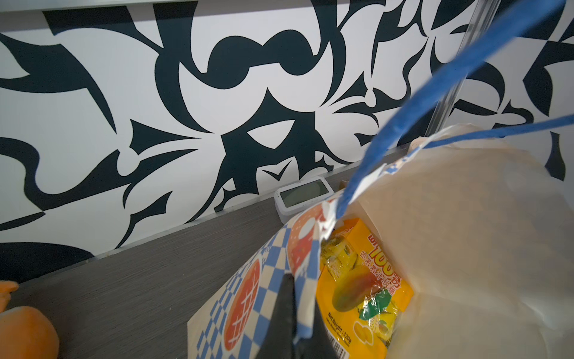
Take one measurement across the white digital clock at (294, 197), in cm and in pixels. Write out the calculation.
True span ≈ 14.3 cm
Edges: (276, 209), (325, 179)
Apparent span = √((325 − 276)² + (209 − 179)²) = 57 px
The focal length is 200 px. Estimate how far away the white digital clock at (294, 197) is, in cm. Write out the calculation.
Depth = focal length × true span ÷ apparent span = 200 × 14.3 ÷ 57 = 50.2 cm
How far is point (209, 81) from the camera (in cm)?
37.4
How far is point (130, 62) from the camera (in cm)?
31.2
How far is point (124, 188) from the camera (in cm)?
40.8
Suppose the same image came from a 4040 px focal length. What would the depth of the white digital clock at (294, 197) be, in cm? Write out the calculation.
Depth = focal length × true span ÷ apparent span = 4040 × 14.3 ÷ 57 = 1013.5 cm
